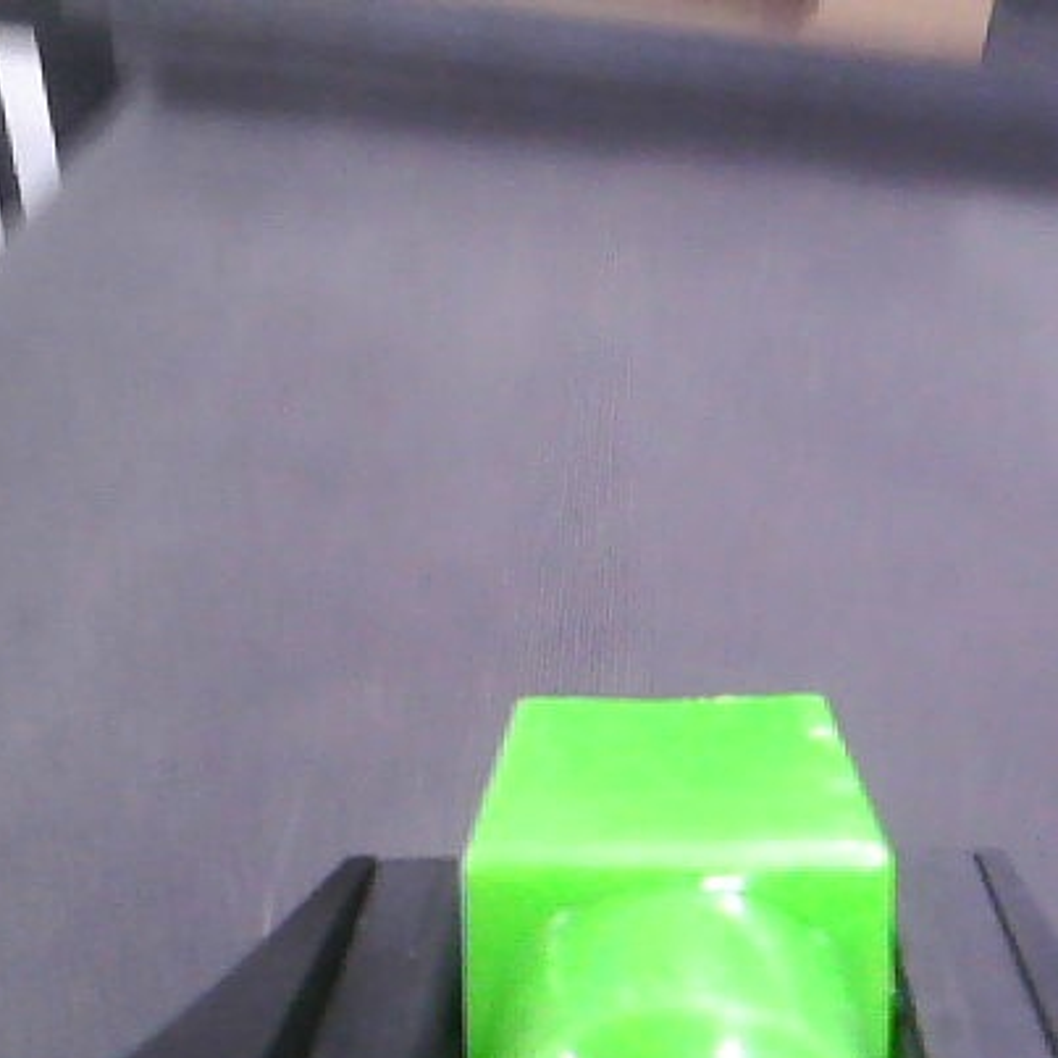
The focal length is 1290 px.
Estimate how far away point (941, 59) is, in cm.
80.5
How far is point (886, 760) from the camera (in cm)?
43.8
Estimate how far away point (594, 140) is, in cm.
81.8
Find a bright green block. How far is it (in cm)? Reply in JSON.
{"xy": [678, 867], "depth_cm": 9.6}
